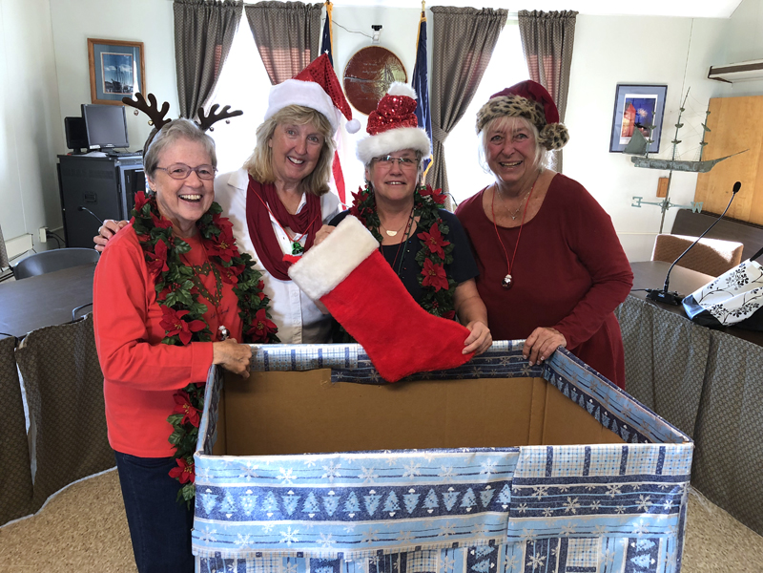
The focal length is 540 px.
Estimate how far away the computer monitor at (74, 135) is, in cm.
475.4
